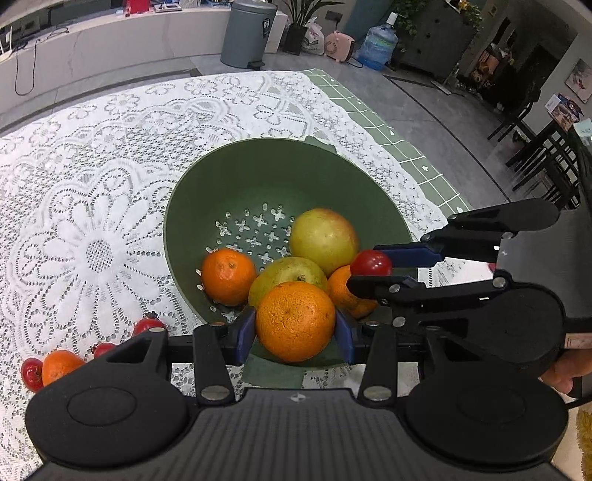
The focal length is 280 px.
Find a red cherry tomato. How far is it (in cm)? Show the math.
Location: (371, 262)
Edges: (352, 262), (391, 262)
Apparent size = 391 - 352 = 39 px
Physical size ≈ 2.9 cm
Distance = focal length · physical size / apparent size = 280 · 2.9 / 39 = 20.8 cm
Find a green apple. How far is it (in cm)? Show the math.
Location: (286, 272)
Edges: (250, 287), (323, 271)
Apparent size = √((323 - 250)² + (287 - 271)²) = 75 px
Physical size ≈ 5.5 cm
Distance = focal length · physical size / apparent size = 280 · 5.5 / 75 = 20.5 cm
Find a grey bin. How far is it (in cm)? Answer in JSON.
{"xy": [248, 33], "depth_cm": 113.9}
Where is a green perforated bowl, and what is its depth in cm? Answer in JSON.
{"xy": [281, 173], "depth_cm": 27.0}
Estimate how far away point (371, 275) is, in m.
0.181
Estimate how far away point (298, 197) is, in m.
0.290
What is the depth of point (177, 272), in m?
0.162
